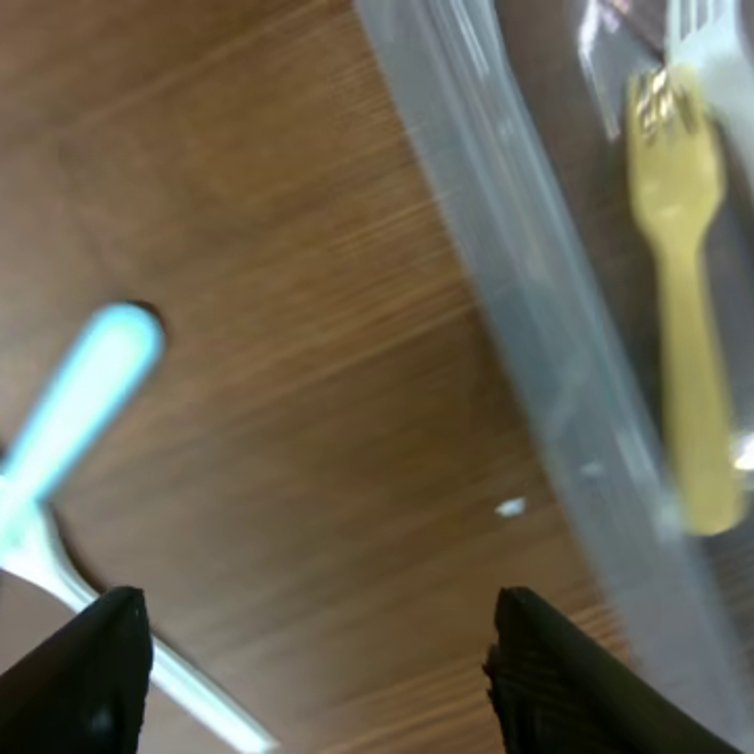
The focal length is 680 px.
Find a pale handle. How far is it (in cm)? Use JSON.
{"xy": [696, 390], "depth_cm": 24.3}
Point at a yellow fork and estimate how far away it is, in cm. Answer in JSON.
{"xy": [677, 185], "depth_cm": 22.5}
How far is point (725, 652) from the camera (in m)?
0.264
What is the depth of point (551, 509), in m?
0.248
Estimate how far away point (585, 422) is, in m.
0.242
